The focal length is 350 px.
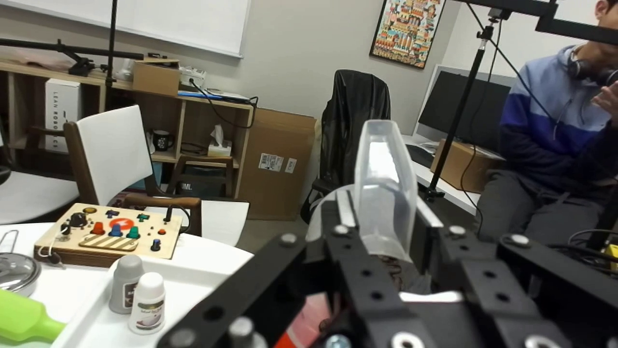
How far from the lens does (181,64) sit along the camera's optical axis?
2.52 meters

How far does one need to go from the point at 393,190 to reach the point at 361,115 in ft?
5.33

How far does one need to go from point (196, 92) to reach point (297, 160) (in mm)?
799

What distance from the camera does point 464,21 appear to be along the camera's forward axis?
290.2 centimetres

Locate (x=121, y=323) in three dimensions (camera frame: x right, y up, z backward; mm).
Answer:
(-249, -199, -473)

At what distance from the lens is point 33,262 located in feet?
1.71

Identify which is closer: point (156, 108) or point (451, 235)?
point (451, 235)

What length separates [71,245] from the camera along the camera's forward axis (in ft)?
1.87

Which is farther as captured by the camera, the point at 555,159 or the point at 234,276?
the point at 555,159

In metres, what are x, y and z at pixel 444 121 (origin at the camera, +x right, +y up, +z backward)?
(0.930, 0.361, -2.412)

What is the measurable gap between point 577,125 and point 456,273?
1514mm

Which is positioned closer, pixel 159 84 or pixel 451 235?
pixel 451 235

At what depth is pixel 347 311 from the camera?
91 millimetres

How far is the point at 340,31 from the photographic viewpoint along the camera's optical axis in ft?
9.07

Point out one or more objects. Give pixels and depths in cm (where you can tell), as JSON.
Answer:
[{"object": "white tray", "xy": [181, 289], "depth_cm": 55.8}, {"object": "clear jar", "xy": [386, 178]}]

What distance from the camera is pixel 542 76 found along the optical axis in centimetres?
133.9

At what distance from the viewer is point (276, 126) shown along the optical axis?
233.8cm

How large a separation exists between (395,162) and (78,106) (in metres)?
2.34
